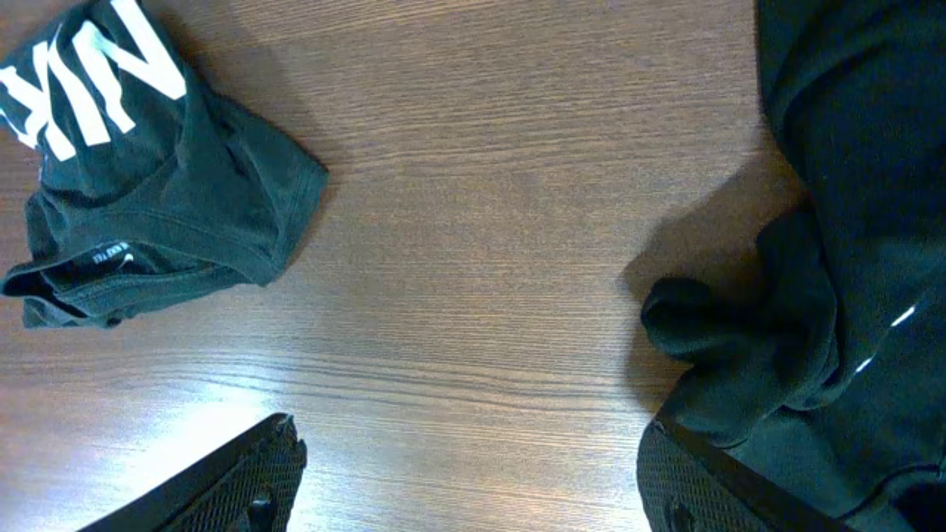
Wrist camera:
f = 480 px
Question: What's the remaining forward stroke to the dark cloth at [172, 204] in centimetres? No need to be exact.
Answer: Looks like 24 centimeters.

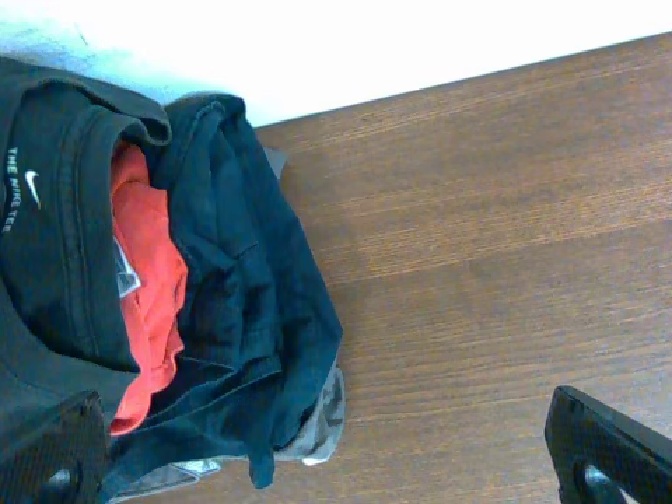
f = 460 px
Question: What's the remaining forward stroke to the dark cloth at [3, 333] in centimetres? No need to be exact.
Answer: Looks like 11 centimeters.

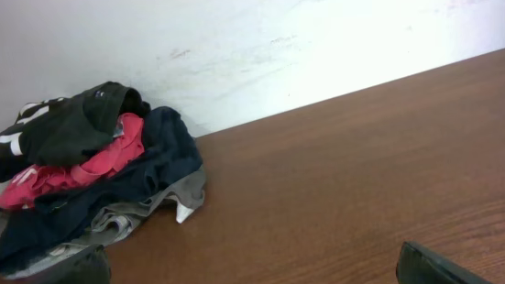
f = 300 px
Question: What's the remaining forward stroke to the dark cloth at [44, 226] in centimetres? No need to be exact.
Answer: Looks like 23 centimeters.

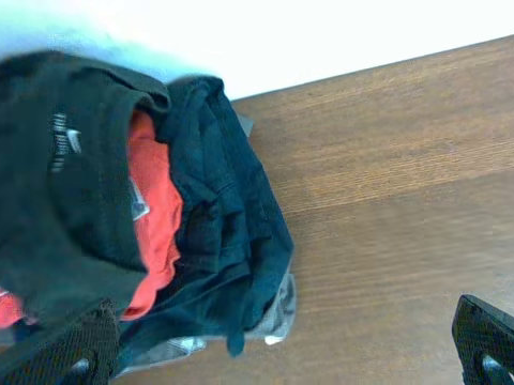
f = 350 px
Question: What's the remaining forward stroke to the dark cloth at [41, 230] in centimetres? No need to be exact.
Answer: Looks like 13 centimeters.

